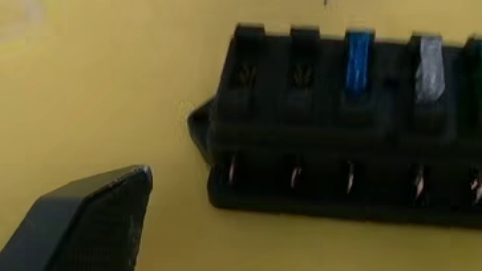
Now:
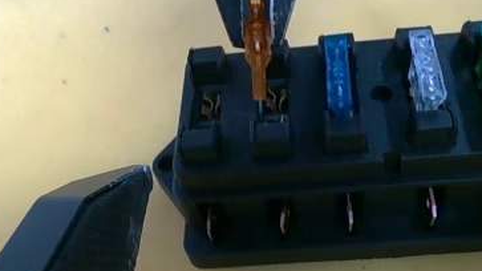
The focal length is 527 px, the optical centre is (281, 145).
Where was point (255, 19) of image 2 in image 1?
moved
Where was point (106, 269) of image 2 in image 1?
on the gripper
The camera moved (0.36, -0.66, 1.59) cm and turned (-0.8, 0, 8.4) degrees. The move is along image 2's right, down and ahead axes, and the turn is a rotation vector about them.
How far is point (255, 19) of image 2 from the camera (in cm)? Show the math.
In image 1: it moved, so can't triangulate
Estimated depth ≈ 11.0 cm
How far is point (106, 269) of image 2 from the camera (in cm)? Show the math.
In image 1: it moves with the camera, so can't triangulate
Estimated depth ≈ 8.4 cm
